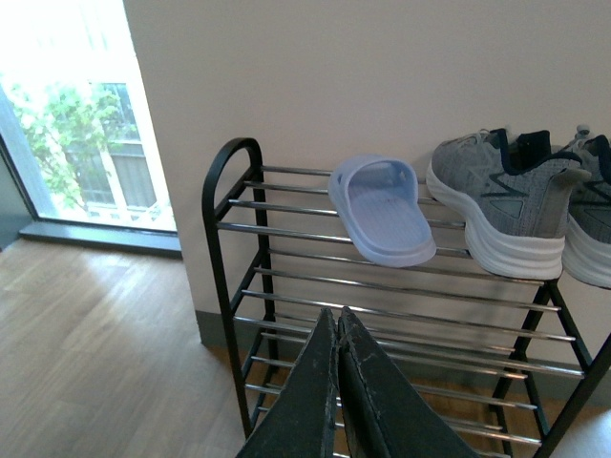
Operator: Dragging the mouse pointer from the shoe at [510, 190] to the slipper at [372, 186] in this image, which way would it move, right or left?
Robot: left
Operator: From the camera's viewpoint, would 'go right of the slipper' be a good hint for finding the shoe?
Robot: yes
